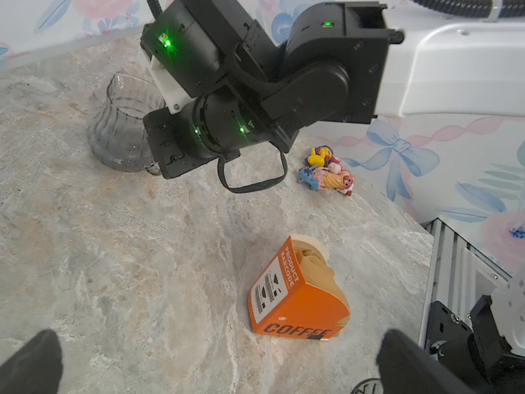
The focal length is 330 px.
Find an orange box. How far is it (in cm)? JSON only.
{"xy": [295, 307], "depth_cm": 36.0}
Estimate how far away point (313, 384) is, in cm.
39.2
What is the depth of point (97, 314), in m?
0.35
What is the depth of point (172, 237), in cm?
43.8
